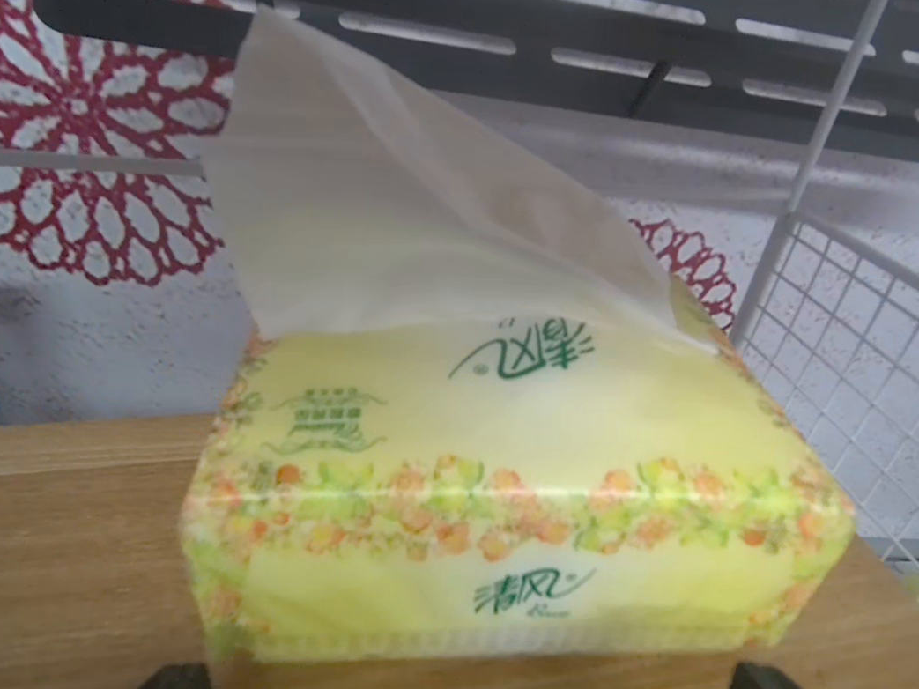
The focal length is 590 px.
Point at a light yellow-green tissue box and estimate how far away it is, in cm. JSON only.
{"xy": [513, 486], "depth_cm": 10.6}
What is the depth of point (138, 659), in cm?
12.4
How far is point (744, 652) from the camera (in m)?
0.137
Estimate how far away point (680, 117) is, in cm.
26.2
